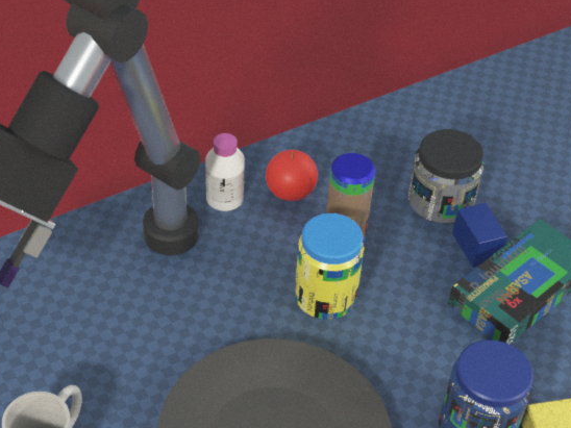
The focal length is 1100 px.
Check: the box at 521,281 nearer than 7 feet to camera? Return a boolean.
True

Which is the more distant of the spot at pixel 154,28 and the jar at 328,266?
The spot at pixel 154,28

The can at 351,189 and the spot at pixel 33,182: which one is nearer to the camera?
The spot at pixel 33,182

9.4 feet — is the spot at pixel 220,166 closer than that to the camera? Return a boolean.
True

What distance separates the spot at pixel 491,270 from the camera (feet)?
Approximately 4.4 feet

